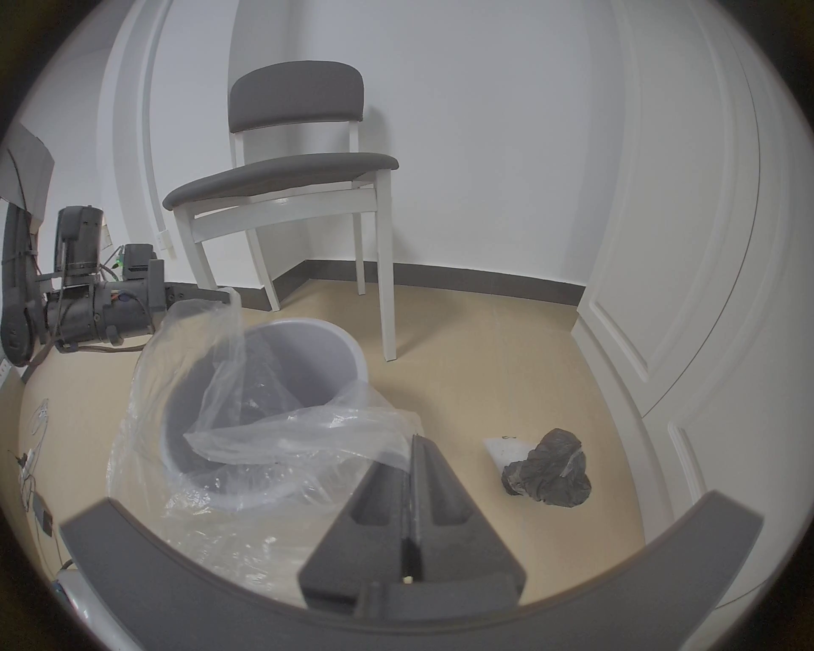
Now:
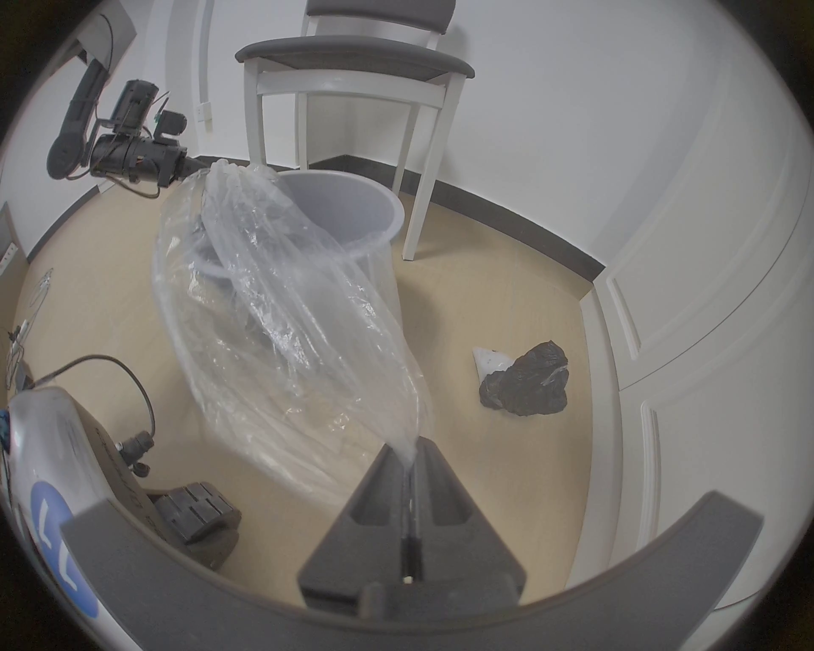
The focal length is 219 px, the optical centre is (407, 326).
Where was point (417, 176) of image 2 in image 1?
[375, 264]
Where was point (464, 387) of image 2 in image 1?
[484, 483]
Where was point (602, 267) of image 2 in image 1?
[581, 289]
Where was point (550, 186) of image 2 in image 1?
[504, 234]
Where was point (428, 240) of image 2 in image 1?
[406, 329]
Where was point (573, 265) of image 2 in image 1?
[552, 297]
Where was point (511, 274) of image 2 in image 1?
[497, 335]
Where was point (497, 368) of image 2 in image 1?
[513, 458]
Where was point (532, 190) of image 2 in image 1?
[489, 244]
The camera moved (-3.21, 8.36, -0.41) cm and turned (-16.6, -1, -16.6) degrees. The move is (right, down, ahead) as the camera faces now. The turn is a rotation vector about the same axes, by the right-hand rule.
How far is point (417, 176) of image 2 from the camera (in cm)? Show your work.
Match in image 1: (375, 264)
Lens distortion: too large to triangulate
Depth: about 75.0 cm
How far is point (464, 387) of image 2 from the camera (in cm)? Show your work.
Match in image 1: (484, 483)
Lens distortion: too large to triangulate
Depth: about 37.7 cm
